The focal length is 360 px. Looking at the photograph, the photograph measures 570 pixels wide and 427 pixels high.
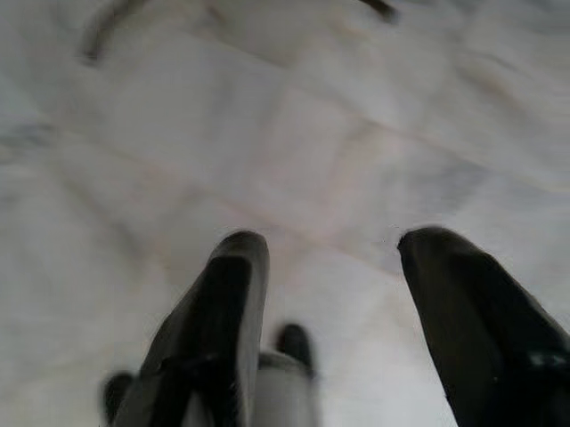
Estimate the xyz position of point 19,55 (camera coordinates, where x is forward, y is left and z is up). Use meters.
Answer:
(0.882, 0.658, 0.378)

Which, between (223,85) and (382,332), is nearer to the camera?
(382,332)

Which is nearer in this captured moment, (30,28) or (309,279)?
(309,279)

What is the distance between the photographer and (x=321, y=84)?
2.641 feet

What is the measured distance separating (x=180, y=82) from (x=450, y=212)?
663mm

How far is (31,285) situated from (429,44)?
103.3cm

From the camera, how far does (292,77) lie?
2.676 ft

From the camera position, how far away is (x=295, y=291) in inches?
26.07

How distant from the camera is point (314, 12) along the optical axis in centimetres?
83.4

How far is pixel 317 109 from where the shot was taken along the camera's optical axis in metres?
0.80

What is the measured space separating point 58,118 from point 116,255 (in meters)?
0.37

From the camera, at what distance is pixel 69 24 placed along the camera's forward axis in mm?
885

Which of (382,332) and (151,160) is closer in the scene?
(382,332)

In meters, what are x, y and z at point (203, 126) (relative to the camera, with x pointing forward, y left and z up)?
(0.820, 0.187, 0.187)

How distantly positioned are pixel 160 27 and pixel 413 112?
0.64m

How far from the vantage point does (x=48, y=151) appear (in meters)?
0.84

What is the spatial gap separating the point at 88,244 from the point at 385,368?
0.67 metres

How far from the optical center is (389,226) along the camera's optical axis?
67.6 centimetres

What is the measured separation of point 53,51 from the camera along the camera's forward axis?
0.88 meters

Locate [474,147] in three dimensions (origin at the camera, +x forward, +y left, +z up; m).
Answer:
(0.752, -0.402, 0.129)

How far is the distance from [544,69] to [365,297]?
0.64 meters
